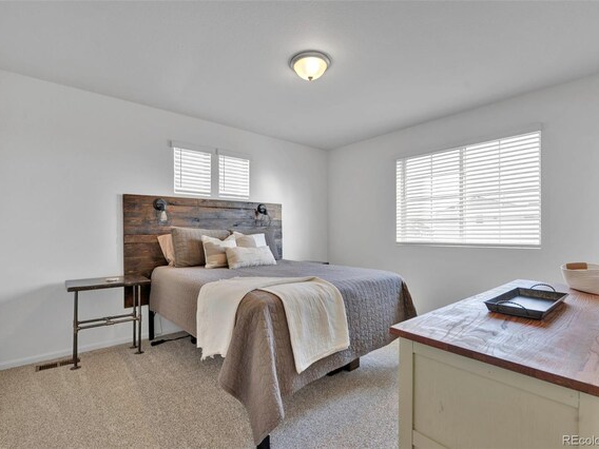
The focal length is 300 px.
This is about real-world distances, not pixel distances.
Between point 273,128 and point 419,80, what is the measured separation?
1973mm

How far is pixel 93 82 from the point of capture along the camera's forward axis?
2.81m

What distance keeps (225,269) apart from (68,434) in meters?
1.60

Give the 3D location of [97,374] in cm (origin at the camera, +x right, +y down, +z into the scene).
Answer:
(-166, 123, 241)

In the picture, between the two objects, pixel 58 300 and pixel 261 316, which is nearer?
pixel 261 316

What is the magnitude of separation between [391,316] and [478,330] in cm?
155

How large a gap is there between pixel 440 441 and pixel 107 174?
137 inches

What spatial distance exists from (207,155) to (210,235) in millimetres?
1102

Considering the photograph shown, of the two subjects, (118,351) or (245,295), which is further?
(118,351)

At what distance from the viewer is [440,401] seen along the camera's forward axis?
93 cm

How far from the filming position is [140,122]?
10.9ft

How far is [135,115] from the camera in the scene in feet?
10.8

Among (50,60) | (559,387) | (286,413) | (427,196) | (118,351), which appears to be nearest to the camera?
(559,387)

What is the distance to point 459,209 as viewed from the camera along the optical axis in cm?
366

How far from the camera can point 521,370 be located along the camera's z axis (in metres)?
0.76

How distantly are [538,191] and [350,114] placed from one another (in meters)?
2.13

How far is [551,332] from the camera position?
0.99m

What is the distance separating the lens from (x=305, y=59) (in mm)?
2359

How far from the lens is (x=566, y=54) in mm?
2438

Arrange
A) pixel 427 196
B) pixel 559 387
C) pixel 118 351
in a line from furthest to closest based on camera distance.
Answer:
pixel 427 196 > pixel 118 351 > pixel 559 387

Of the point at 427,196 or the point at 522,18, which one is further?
the point at 427,196

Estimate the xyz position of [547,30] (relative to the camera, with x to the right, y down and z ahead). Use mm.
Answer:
(1745, -1370, 2144)

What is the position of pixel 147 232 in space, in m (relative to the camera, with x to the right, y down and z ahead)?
(-1.71, 0.09, 3.31)
